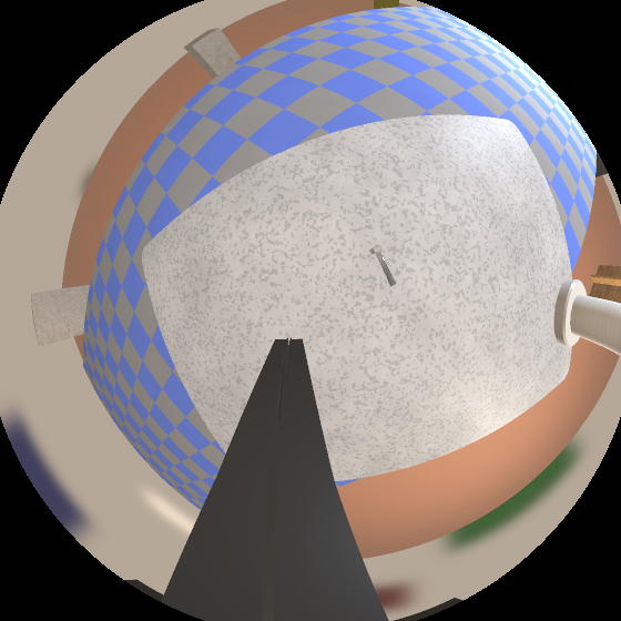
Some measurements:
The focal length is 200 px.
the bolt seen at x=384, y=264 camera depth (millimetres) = 153
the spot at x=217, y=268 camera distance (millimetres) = 188
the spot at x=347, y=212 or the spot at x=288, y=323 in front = spot at x=347, y=212
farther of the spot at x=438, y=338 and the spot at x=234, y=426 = spot at x=234, y=426
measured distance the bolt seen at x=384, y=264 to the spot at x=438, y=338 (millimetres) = 86
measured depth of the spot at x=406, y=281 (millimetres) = 158
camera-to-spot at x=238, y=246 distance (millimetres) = 180
